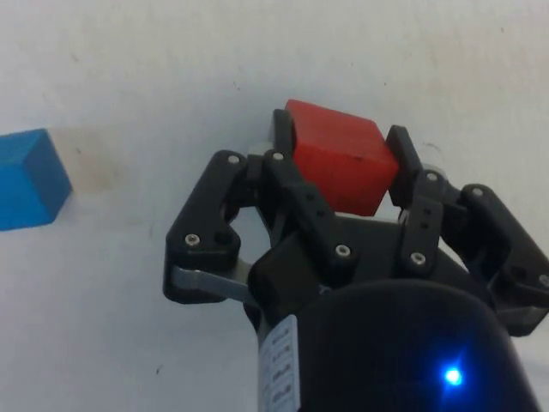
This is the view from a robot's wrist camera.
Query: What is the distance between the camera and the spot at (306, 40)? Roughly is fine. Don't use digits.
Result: Thirty-four centimetres
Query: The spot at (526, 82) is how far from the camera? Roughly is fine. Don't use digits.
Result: Thirty-six centimetres
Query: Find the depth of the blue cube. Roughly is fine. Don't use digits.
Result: Thirty-four centimetres
